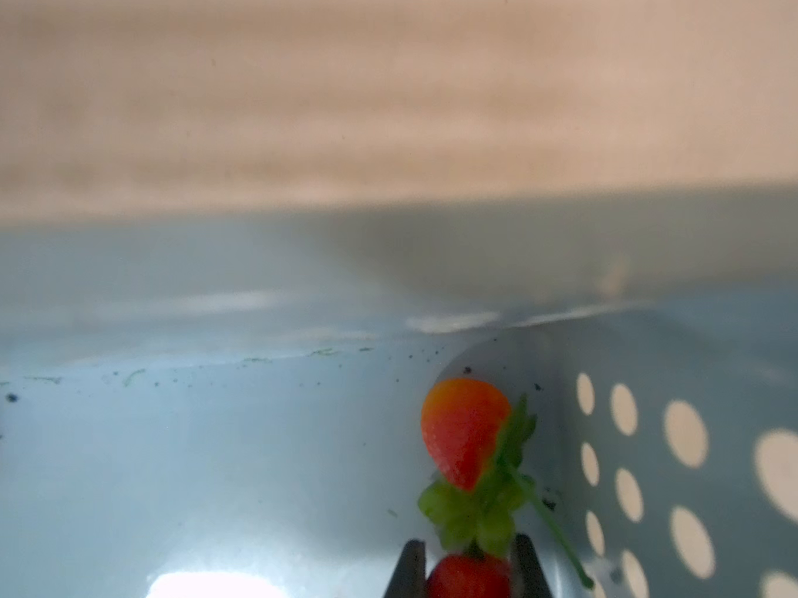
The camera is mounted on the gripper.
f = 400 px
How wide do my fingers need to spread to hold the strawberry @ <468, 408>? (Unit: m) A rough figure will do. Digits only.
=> 0.02
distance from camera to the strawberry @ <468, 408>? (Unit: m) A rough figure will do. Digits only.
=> 0.11
